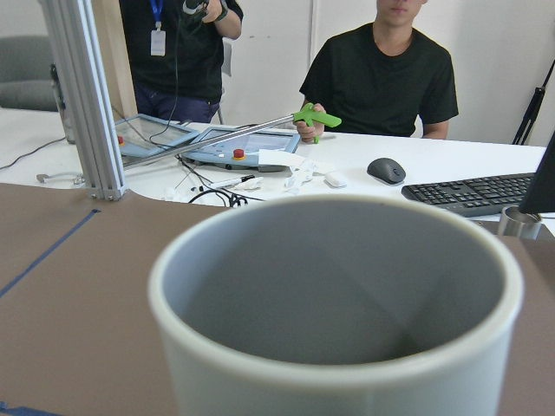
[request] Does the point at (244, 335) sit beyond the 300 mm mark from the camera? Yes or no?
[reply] No
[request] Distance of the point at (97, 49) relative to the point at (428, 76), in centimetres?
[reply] Approx. 107.9 cm
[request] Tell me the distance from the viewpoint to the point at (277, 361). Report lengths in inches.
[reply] Approx. 5.3 in
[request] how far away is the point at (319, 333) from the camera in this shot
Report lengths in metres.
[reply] Approx. 0.131 m
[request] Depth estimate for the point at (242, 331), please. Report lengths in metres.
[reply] Approx. 0.124 m
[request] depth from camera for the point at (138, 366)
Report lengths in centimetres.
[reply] Approx. 42.0 cm
